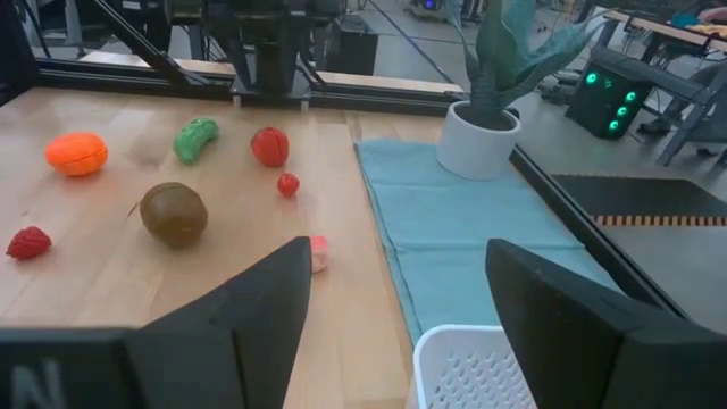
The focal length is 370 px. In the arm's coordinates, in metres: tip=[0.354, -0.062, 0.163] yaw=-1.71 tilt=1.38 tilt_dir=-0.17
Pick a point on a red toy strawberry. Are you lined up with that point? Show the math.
Red toy strawberry: pixel (31, 243)
Where the gripper would land if lowered straight down: below the picture
Gap right in the picture ≈ -0.258 m
Gap up in the picture ≈ 0.150 m
Picture right, in the arm's axes = (cos(yaw), sin(yaw)) = (cos(-1.71), sin(-1.71)) = (-0.139, -0.990)
Picture up, in the arm's axes = (-sin(yaw), cos(yaw)) = (0.990, -0.139)
Move = gap right × picture right + gap up × picture up = -0.258 × (-0.139, -0.990) + 0.150 × (0.990, -0.139) = (0.184, 0.235) m
New position = tip + move = (0.354, -0.062) + (0.184, 0.235) = (0.538, 0.173) m
Length of the move = √(0.184² + 0.235²) = 0.298 m
Lined up (within 0.02 m)? 0.298 ≥ 0.02, so no
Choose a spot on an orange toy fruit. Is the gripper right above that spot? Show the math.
Orange toy fruit: pixel (76, 152)
Where the gripper would land if lowered straight down: below the picture
Gap right in the picture ≈ -0.289 m
Gap up in the picture ≈ 0.263 m
Picture right, in the arm's axes = (cos(yaw), sin(yaw)) = (cos(-1.71), sin(-1.71)) = (-0.139, -0.990)
Picture up, in the arm's axes = (-sin(yaw), cos(yaw)) = (0.990, -0.139)
Move = gap right × picture right + gap up × picture up = -0.289 × (-0.139, -0.990) + 0.263 × (0.990, -0.139) = (0.301, 0.250) m
New position = tip + move = (0.354, -0.062) + (0.301, 0.250) = (0.655, 0.188) m
Length of the move = √(0.301² + 0.250²) = 0.391 m
Lined up (within 0.02 m)? 0.391 ≥ 0.02, so no
